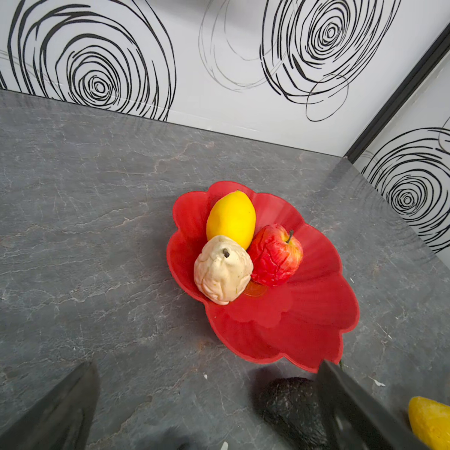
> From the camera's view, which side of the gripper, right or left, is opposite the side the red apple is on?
left
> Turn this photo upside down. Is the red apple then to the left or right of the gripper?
left
